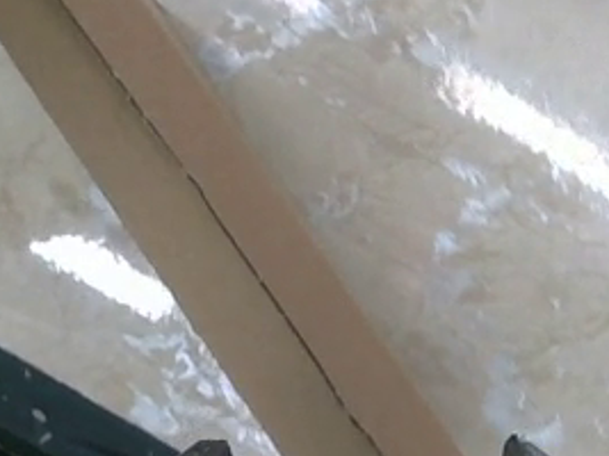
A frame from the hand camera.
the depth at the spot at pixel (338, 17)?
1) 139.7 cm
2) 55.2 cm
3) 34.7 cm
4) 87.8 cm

3) 34.7 cm

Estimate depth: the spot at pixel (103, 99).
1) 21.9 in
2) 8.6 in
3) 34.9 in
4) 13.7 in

2) 8.6 in

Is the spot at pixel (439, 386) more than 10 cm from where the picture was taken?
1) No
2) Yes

2) Yes

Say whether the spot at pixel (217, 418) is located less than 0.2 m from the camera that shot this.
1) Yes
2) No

2) No

